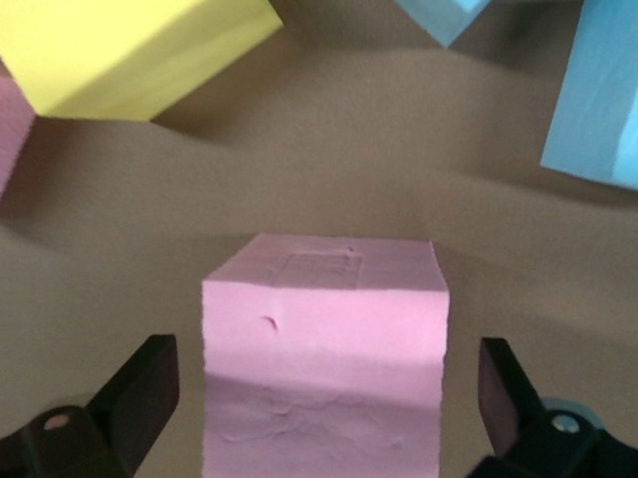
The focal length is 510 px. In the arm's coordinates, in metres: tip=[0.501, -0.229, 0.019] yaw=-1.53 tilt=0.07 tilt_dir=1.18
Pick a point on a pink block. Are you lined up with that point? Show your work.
Pink block: pixel (326, 358)
Where the gripper would land: (328, 366)
Offset right in the picture ≈ 0.005 m
Offset up in the picture ≈ 0.018 m
Picture right, in the arm's axes = (cos(yaw), sin(yaw)) = (cos(-1.53), sin(-1.53)) = (0.041, -0.999)
Picture up, in the arm's axes = (-sin(yaw), cos(yaw)) = (0.999, 0.041)
Move = offset right × picture right + offset up × picture up = 0.005 × (0.041, -0.999) + 0.018 × (0.999, 0.041) = (0.018, -0.004) m
Goal = tip + move = (0.501, -0.229) + (0.018, -0.004) = (0.519, -0.233) m
Distance to move = √(0.018² + (-0.004)²) = 0.018 m
Lined up (within 0.02 m)? 0.018 < 0.02, so yes
